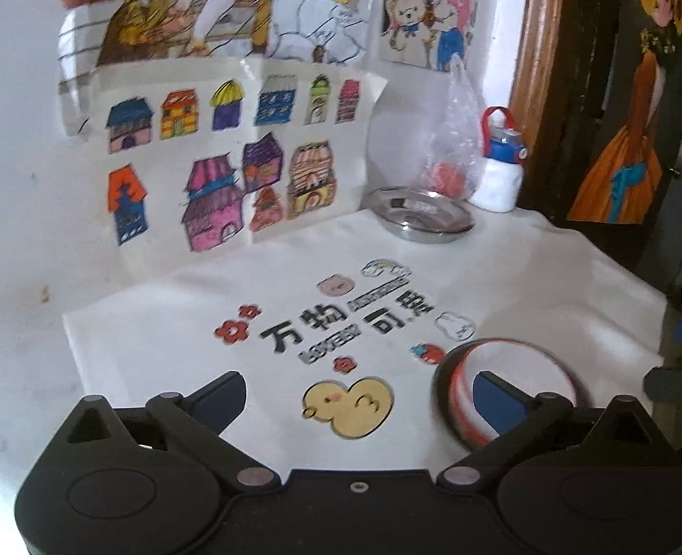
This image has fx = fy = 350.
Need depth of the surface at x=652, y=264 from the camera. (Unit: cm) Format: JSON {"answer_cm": 129.6}
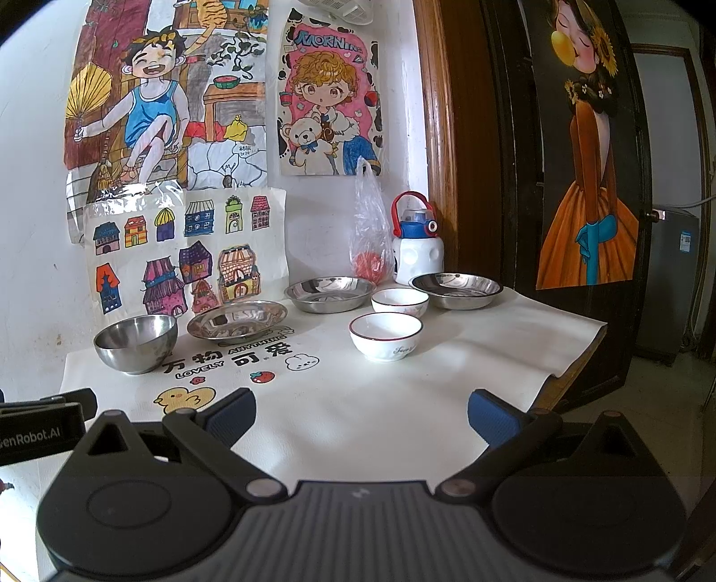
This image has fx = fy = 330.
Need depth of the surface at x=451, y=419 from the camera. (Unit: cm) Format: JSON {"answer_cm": 27.4}
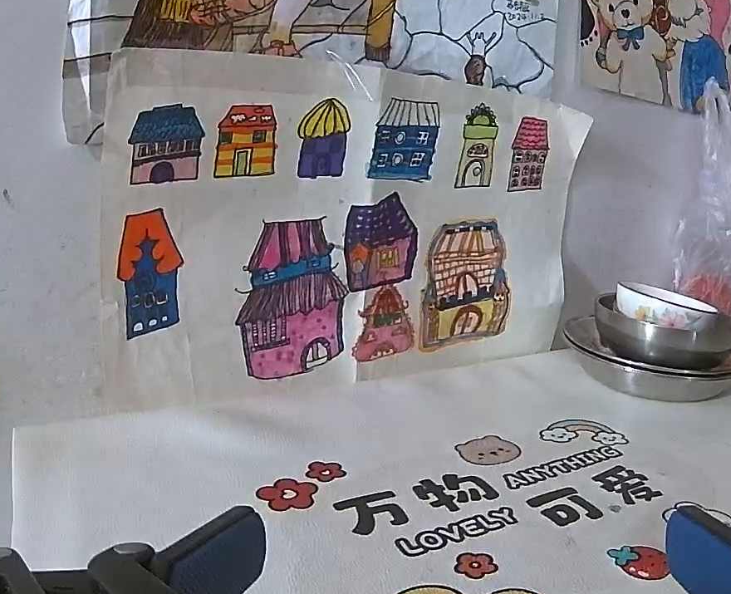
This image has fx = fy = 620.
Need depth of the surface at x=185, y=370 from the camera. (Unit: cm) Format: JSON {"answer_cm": 40.9}
